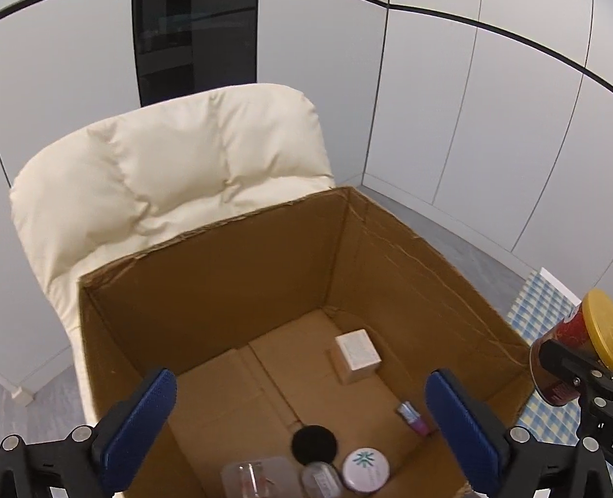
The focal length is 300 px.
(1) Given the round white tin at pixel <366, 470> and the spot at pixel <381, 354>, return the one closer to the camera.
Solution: The round white tin at pixel <366, 470>.
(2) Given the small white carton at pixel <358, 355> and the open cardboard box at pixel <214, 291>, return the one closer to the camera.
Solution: The open cardboard box.
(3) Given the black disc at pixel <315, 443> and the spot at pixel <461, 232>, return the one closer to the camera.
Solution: The black disc at pixel <315, 443>.
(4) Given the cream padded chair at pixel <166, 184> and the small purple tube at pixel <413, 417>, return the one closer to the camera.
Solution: The small purple tube.
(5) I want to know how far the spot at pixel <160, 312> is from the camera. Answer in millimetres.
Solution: 266 millimetres.
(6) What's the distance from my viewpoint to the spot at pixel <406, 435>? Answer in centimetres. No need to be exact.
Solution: 32 centimetres.
